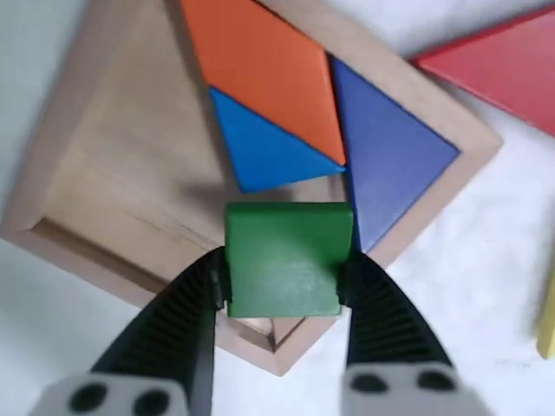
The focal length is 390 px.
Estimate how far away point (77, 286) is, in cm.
15.5
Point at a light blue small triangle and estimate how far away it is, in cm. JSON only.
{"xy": [264, 147], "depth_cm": 11.9}
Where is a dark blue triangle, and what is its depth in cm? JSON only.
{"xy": [386, 165], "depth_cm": 12.2}
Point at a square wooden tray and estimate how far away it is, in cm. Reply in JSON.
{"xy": [65, 204], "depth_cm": 13.9}
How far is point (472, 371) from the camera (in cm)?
17.0
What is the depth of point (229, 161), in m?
0.131
